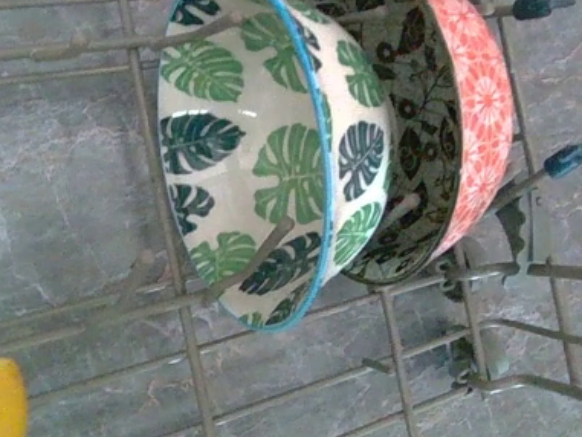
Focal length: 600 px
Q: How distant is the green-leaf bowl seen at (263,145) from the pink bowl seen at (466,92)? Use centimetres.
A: approximately 11.2 centimetres
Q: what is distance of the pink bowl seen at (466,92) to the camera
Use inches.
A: approximately 6.2 inches
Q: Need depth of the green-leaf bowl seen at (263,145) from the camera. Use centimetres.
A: approximately 25.4 centimetres
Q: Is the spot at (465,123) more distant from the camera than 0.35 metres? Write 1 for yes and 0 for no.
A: 0
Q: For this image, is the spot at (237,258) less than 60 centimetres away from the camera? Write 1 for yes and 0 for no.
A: 1
